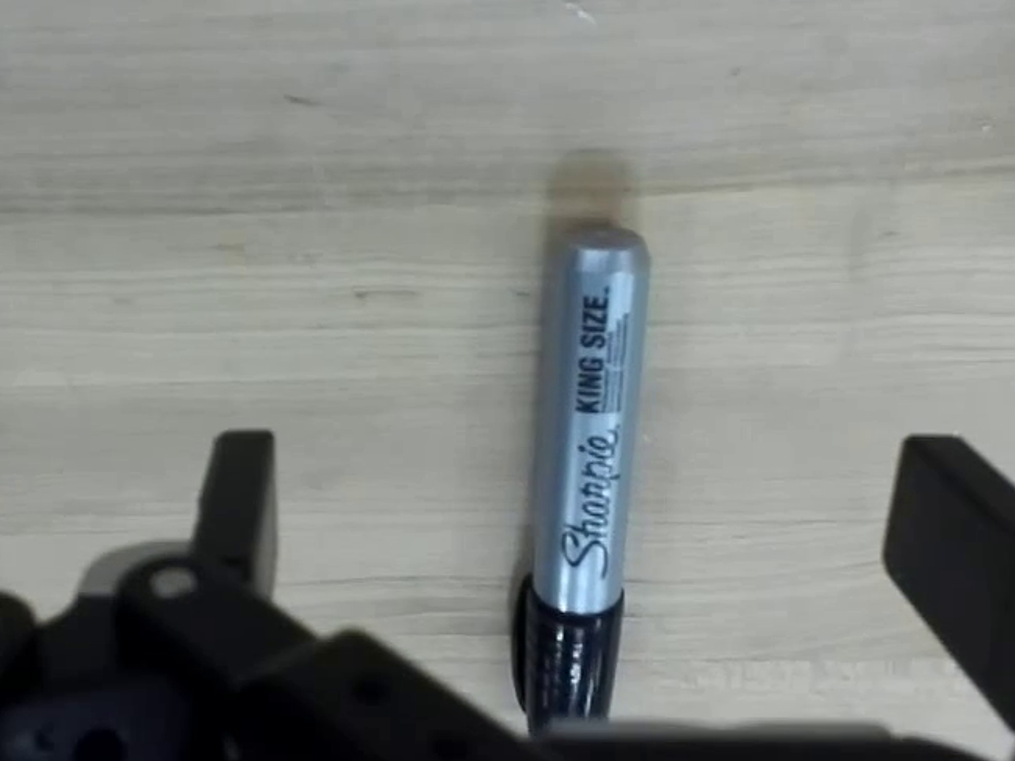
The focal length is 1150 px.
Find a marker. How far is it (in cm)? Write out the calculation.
Pixel: (597, 266)
Endpoints: (534, 474), (629, 483)
Size in the image = sqrt((629 - 534)^2 + (483 - 474)^2) = 95 px
True size ≈ 2.1 cm
Depth = focal length * true size / size in the image = 1150 * 2.1 / 95 = 25.4 cm
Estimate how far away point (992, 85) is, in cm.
23.5
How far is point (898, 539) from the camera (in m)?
0.161
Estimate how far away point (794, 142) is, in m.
0.243
